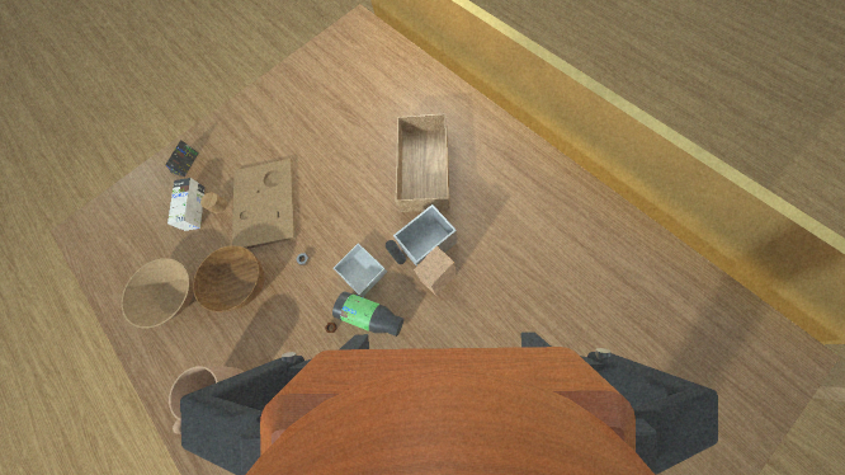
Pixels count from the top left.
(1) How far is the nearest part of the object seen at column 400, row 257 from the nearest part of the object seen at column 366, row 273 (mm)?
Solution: 22
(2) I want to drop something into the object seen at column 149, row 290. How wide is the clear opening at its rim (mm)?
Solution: 112
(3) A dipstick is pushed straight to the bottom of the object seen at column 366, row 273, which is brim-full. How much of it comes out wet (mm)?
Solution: 21
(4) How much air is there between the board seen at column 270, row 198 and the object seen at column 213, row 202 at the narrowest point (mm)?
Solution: 18
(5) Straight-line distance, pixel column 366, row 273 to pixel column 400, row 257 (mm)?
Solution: 78
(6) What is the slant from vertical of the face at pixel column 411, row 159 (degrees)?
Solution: 90
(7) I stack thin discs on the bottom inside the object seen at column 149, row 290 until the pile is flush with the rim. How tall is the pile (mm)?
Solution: 42
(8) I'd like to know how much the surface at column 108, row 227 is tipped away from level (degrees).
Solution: 0
